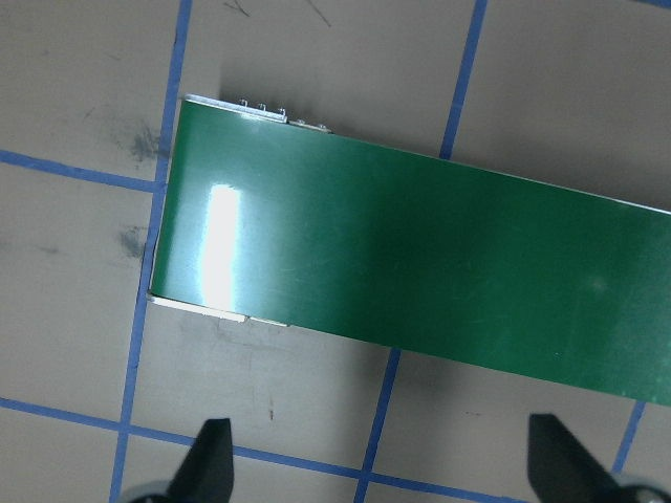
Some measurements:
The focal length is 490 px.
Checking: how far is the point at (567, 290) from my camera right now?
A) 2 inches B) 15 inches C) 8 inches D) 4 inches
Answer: B) 15 inches
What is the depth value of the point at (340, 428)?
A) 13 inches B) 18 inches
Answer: B) 18 inches
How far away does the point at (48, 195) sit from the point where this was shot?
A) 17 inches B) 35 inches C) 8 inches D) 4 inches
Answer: A) 17 inches
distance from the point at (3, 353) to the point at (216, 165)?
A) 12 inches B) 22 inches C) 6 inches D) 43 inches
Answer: A) 12 inches
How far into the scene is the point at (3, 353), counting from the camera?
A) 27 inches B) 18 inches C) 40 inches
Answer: B) 18 inches
